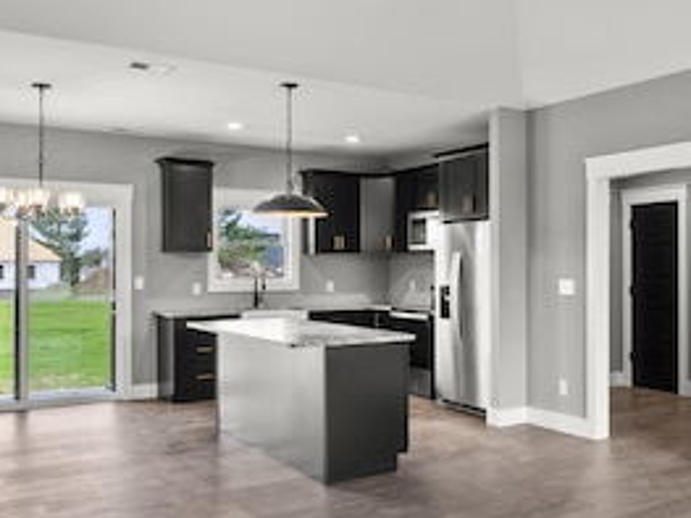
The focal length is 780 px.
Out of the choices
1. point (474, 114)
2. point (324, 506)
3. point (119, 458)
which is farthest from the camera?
point (474, 114)

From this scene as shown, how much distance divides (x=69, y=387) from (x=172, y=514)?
4013 millimetres

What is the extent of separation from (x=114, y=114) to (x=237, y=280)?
7.88ft

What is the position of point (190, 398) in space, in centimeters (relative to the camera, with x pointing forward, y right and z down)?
(773, -145, 134)

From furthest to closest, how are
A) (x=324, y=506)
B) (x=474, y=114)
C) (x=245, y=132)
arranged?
(x=245, y=132), (x=474, y=114), (x=324, y=506)

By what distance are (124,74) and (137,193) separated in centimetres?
268

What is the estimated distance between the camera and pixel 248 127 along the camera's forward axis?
24.3 feet

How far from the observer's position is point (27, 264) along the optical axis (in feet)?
25.2

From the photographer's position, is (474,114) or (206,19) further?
(474,114)

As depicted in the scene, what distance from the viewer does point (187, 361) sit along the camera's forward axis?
7716 millimetres

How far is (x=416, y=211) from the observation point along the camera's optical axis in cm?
867

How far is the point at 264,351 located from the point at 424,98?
2223 millimetres

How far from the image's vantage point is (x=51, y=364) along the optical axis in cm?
780

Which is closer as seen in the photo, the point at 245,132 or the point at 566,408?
the point at 566,408

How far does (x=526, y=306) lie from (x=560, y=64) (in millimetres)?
2074

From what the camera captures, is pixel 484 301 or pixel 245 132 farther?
pixel 245 132

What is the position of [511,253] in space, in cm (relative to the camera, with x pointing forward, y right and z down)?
(629, 138, -4)

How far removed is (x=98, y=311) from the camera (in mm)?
7963

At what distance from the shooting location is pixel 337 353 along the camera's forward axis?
15.9 ft

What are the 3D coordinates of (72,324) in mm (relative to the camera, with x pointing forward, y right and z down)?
(7863, -2575, 634)

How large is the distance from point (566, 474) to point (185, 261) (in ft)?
15.9

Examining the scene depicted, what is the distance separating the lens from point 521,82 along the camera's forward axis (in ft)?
18.8

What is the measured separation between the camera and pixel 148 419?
6.87 m
